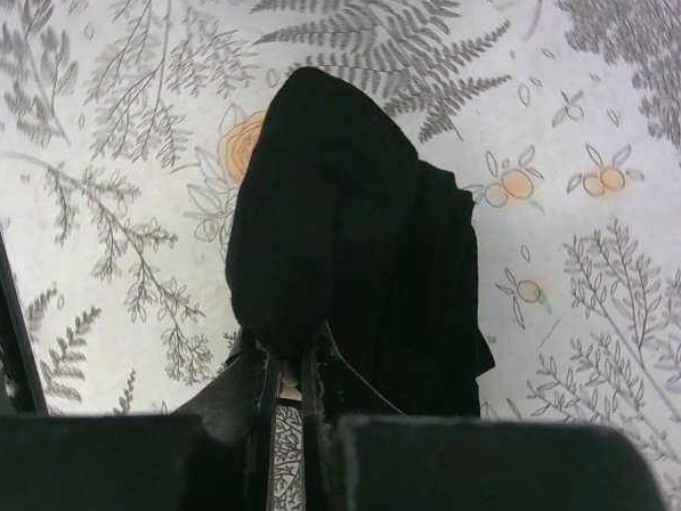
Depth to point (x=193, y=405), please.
81 mm.
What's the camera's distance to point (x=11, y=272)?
182 mm.
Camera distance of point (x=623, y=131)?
209 mm.
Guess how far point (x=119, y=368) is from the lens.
172 mm.
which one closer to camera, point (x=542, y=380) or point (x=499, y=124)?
Point (x=542, y=380).
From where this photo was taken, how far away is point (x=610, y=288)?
189 mm.
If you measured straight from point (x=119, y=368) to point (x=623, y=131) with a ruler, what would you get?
217 mm.
